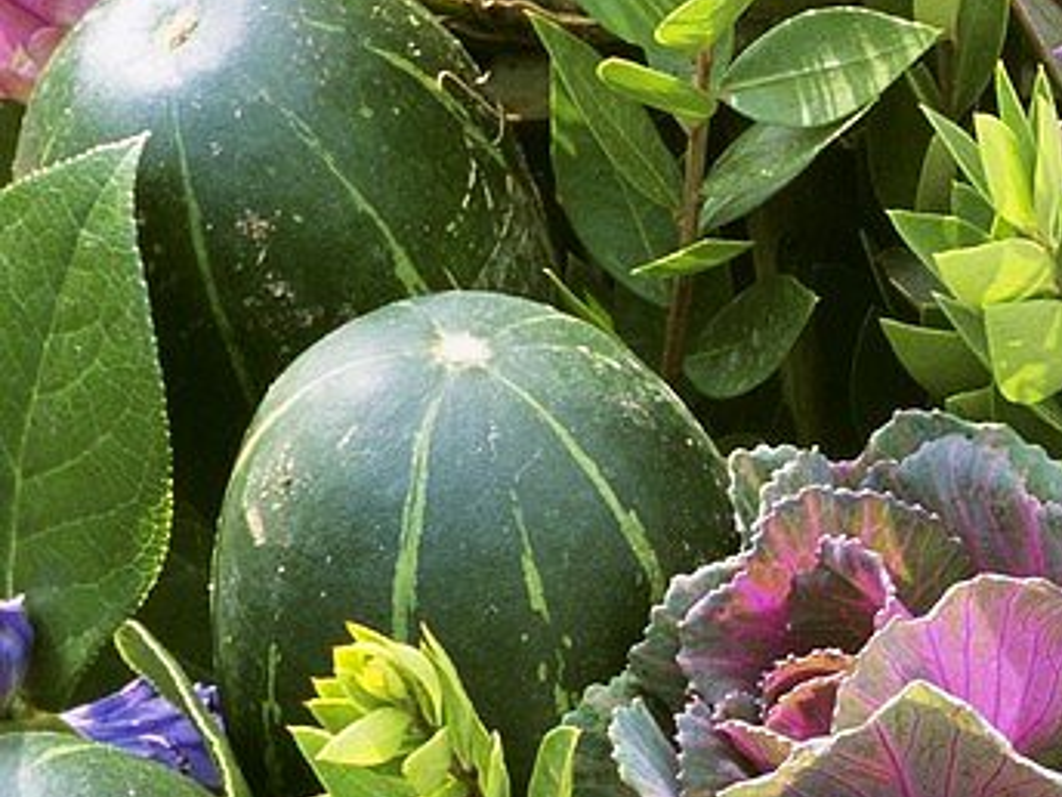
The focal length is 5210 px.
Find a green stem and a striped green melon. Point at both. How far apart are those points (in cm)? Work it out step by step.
Green stem: pixel (702, 128), depth ≈ 66.3 cm
Striped green melon: pixel (455, 511), depth ≈ 61.1 cm
Difference in the image plane ≈ 5.6 cm
Depth difference = 66.3 − 61.1 = 5.2 cm
Distance = √(difference in the image plane² + depth difference²) = √(5.6² + 5.2²) = 7.6 cm
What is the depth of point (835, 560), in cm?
60.0
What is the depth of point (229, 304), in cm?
66.2
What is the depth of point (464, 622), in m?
0.616
